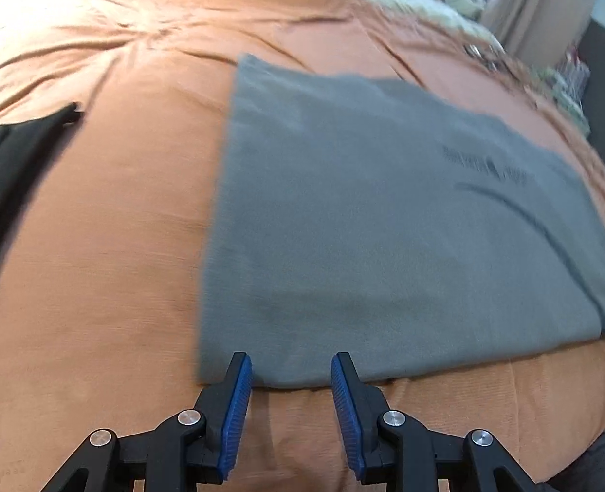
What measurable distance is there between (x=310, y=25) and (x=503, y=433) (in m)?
0.682

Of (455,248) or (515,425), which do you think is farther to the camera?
(455,248)

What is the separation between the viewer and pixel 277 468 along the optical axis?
10.8 centimetres

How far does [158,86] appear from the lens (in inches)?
10.76

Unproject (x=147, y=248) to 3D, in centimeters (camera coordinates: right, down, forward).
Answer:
(-9.1, 0.0, 16.0)

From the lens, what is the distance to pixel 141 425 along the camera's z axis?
107 millimetres

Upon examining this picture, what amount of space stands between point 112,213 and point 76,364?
0.101 metres

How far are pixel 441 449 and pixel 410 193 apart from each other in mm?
188

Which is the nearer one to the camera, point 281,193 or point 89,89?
point 281,193

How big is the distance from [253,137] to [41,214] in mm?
177

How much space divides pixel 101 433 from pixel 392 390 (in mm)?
133

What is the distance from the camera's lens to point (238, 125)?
0.737 feet

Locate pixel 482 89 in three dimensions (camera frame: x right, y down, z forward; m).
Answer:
(0.358, -0.322, 0.460)

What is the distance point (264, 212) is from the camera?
0.181 m

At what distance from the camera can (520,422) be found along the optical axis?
132mm

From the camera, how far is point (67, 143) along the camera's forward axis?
20.7 centimetres

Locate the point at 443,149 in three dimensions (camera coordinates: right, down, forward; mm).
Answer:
(141, -100, 268)

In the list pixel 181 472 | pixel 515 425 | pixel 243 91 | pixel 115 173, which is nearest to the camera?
pixel 181 472

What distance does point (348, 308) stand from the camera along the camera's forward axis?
154mm

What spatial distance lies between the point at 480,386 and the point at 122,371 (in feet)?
0.665

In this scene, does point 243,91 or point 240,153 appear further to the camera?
point 243,91

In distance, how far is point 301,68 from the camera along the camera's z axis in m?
0.343

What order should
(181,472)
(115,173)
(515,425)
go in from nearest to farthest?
1. (181,472)
2. (515,425)
3. (115,173)
